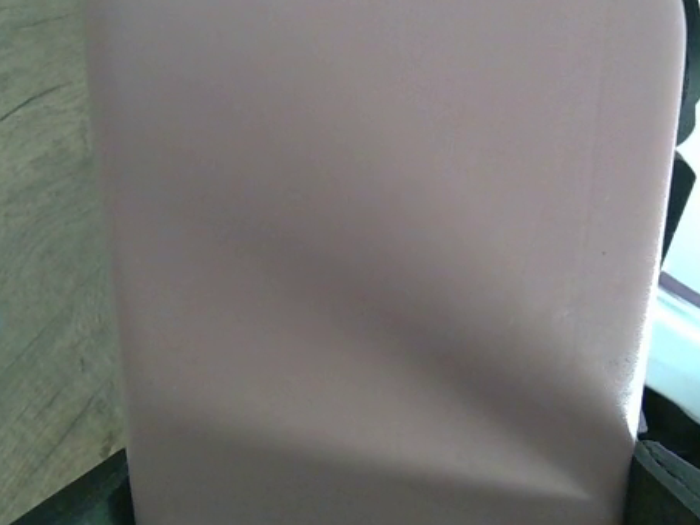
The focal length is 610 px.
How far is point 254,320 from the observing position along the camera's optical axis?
7.7 centimetres

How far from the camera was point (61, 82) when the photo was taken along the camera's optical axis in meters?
0.434

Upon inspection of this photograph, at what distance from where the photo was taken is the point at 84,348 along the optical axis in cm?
40.8

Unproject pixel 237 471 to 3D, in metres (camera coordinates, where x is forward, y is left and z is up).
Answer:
(0.081, 0.015, -0.028)

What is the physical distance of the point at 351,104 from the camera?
0.072m

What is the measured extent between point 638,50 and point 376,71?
32 mm

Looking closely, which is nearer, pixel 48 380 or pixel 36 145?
pixel 48 380

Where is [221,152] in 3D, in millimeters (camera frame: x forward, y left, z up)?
(73, 15, 13)

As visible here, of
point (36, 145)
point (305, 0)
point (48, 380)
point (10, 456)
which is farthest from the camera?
point (36, 145)

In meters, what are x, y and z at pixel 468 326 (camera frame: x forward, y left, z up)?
(0.078, -0.016, -0.008)

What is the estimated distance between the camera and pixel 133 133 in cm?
7.3

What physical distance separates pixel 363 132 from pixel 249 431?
0.135 ft

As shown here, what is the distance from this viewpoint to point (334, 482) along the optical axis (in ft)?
0.268

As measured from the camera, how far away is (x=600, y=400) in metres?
0.080

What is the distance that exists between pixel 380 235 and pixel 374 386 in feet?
0.065

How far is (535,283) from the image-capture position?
7.7cm

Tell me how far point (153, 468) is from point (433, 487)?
3.7 centimetres

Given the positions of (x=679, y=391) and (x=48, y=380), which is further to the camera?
(x=48, y=380)

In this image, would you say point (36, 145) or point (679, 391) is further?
point (36, 145)

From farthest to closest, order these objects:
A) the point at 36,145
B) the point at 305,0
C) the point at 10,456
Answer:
the point at 36,145 → the point at 10,456 → the point at 305,0

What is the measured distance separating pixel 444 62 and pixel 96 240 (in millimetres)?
413

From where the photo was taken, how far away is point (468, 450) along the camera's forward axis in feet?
0.266

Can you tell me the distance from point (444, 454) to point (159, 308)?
1.65 inches
